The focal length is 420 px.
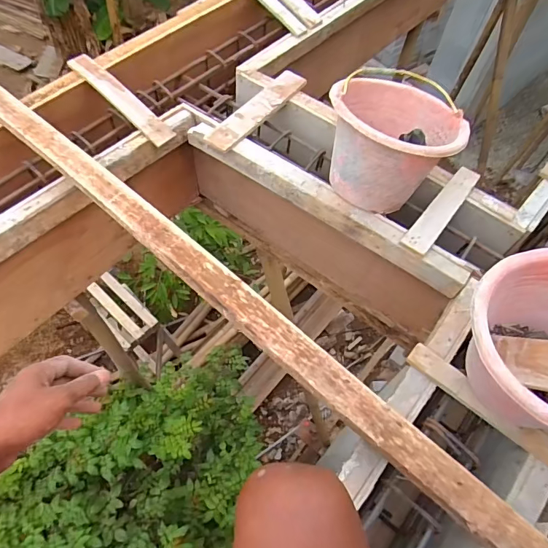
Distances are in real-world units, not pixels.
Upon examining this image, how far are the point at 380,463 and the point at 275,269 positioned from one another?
99.0 centimetres

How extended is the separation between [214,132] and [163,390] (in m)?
1.09

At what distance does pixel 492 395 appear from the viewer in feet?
2.32

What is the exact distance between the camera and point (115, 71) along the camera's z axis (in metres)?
1.05

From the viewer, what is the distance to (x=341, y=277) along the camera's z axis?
46.93 inches

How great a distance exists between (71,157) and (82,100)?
275 millimetres

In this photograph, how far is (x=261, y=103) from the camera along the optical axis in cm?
103.9

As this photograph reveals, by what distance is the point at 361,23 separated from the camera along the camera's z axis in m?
1.42

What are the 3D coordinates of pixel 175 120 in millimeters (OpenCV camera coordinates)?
(-240, -372, 1019)

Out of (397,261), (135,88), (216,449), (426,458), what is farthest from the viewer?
(216,449)

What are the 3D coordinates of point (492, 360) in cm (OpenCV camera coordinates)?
(29.2, 11.6, 56.2)

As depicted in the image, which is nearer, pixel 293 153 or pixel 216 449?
pixel 293 153

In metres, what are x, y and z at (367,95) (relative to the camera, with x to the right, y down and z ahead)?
(0.205, -0.392, 0.918)

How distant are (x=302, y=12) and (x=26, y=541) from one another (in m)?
1.90

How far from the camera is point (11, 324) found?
1054 mm

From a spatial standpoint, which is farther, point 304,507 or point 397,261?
point 397,261

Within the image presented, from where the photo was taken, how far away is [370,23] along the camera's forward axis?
1468mm

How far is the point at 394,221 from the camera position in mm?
898

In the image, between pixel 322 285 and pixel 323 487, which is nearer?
pixel 323 487

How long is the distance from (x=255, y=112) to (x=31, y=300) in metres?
0.73

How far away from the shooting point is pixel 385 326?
1.32 m

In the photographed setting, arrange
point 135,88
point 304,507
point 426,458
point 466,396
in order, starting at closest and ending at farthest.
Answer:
point 304,507 → point 426,458 → point 466,396 → point 135,88

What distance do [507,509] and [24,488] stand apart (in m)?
1.69
